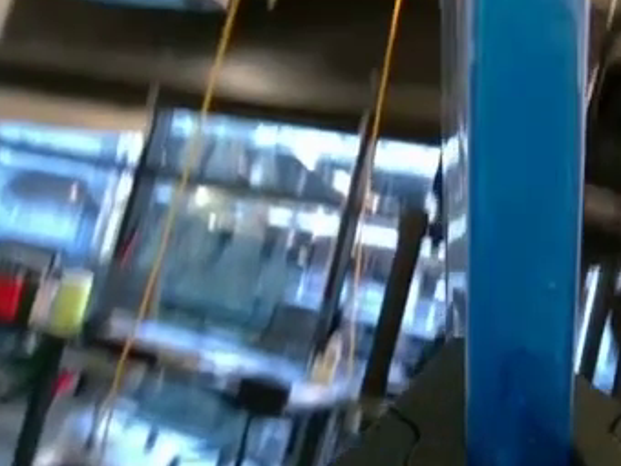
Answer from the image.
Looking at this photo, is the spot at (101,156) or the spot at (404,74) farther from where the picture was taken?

The spot at (101,156).

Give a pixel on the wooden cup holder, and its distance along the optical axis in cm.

I don't see the wooden cup holder anywhere in the frame.

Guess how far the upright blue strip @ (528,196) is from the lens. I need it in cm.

6 centimeters.

